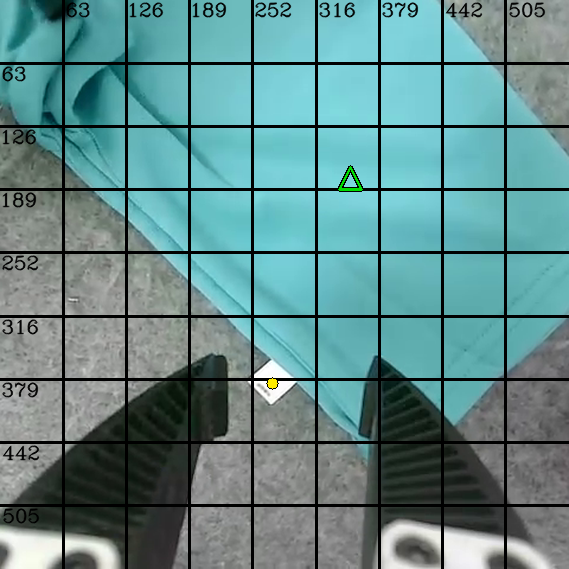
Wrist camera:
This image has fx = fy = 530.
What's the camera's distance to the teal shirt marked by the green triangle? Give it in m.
It's 0.211 m away.
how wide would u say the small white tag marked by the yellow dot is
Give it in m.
Looks like 0.014 m.
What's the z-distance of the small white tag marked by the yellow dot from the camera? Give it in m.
Roughly 0.220 m.
